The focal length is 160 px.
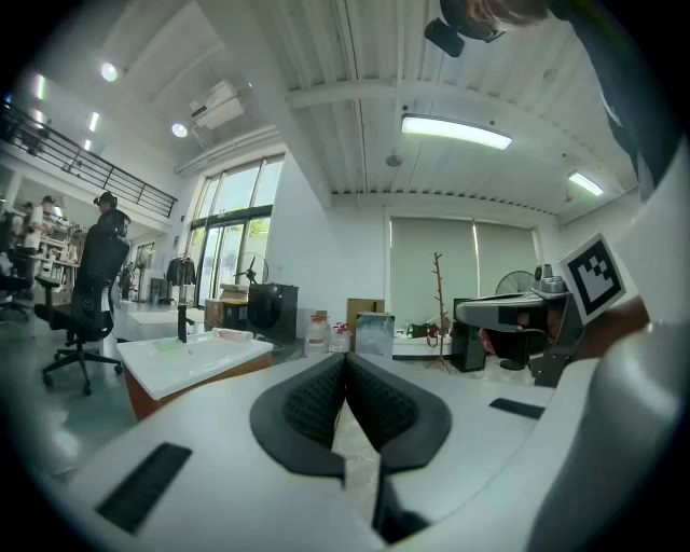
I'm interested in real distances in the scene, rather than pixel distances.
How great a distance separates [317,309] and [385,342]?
1385 millimetres

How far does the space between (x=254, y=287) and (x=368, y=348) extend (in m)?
1.931

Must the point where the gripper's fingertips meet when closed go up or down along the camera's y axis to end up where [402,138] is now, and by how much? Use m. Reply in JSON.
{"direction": "up", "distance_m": 1.839}

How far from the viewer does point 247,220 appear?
391.9 cm

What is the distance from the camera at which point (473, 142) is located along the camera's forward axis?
4.924 feet

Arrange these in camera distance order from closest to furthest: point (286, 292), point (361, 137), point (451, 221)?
point (361, 137) → point (286, 292) → point (451, 221)

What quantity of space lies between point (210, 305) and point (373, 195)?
3.955 meters

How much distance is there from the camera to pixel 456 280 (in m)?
2.822

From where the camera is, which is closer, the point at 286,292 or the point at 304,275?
the point at 286,292

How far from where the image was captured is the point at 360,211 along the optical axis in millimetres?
3106

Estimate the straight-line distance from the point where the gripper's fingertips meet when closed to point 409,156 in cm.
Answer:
278.8

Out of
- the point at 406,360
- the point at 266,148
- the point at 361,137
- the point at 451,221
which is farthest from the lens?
the point at 266,148

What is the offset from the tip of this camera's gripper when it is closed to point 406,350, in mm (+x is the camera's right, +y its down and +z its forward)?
(1095, 1317, 2564)

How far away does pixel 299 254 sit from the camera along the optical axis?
10.457 feet

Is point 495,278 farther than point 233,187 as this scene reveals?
No

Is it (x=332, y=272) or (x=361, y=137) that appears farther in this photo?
(x=332, y=272)

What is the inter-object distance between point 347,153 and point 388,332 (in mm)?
2672

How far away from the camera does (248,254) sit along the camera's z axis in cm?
377.9

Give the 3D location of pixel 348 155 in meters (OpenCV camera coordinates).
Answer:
(0.050, -1.775, 2.123)

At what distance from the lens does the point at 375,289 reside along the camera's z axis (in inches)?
114.01

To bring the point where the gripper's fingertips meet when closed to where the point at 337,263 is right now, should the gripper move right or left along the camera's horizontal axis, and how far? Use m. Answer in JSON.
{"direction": "left", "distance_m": 0.147}

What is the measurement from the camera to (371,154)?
6.757 ft

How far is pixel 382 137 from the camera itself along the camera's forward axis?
173.7 cm

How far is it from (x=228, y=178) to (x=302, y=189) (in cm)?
358.0

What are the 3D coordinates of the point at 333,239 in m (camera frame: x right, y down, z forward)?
(-0.227, -0.675, 3.115)

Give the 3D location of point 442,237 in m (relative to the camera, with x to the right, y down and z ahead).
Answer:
(1.935, -0.737, 2.941)

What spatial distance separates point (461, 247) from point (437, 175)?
150.1 cm
